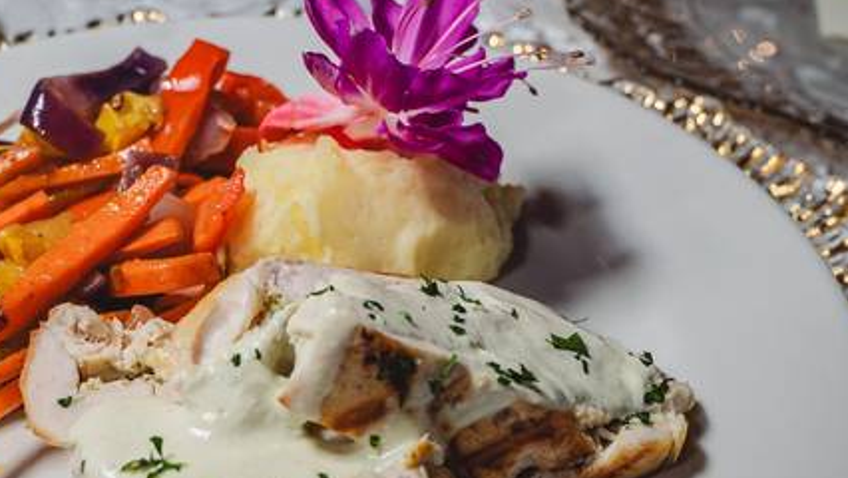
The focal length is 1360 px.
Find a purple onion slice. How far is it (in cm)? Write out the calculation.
Pixel: (86, 98)
Endpoints: (32, 132), (160, 60)
Size in the image = √((160 − 32)² + (132 − 60)²) = 147 px
True size ≈ 4.1 cm
Depth = focal length × true size ÷ size in the image = 1360 × 4.1 ÷ 147 = 37.9 cm
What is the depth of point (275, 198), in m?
0.373
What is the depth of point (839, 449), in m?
0.312
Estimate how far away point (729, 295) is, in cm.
36.1
